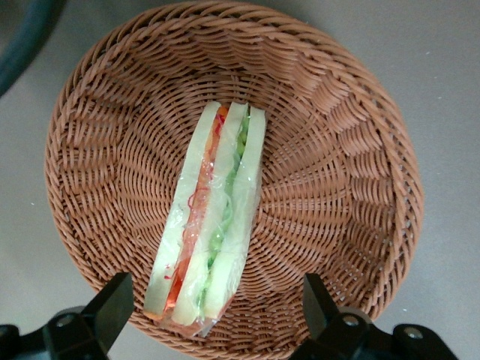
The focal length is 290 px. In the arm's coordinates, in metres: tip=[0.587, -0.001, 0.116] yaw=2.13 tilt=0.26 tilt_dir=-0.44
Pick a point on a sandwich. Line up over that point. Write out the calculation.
Sandwich: pixel (211, 220)
Going straight down, the gripper lands at: (221, 275)
Gap right in the image: about -0.011 m
Gap up in the image: about 0.024 m
Image right, in the arm's axes = (cos(yaw), sin(yaw)) = (cos(2.13), sin(2.13)) = (-0.531, 0.848)
Image up, in the arm's axes = (-sin(yaw), cos(yaw)) = (-0.848, -0.531)
Move = gap right * image right + gap up * image up = -0.011 * (-0.531, 0.848) + 0.024 * (-0.848, -0.531) = (-0.015, -0.022) m
Target = tip + move = (0.587, -0.001) + (-0.015, -0.022) = (0.572, -0.023) m
Distance to move = sqrt((-0.015)^2 + (-0.022)^2) = 0.027 m
Already lined up (within 0.02 m)? 0.027 >= 0.02, so no
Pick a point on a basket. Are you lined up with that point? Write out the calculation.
Basket: pixel (338, 172)
Going straight down, the gripper lands at: (221, 275)
Gap right in the image: about 0.069 m
Gap up in the image: about 0.037 m
Image right, in the arm's axes = (cos(yaw), sin(yaw)) = (cos(2.13), sin(2.13)) = (-0.531, 0.848)
Image up, in the arm's axes = (-sin(yaw), cos(yaw)) = (-0.848, -0.531)
Move = gap right * image right + gap up * image up = 0.069 * (-0.531, 0.848) + 0.037 * (-0.848, -0.531) = (-0.068, 0.039) m
Target = tip + move = (0.587, -0.001) + (-0.068, 0.039) = (0.519, 0.038) m
Distance to move = sqrt((-0.068)^2 + 0.039^2) = 0.078 m
Lined up (within 0.02 m)? 0.078 >= 0.02, so no
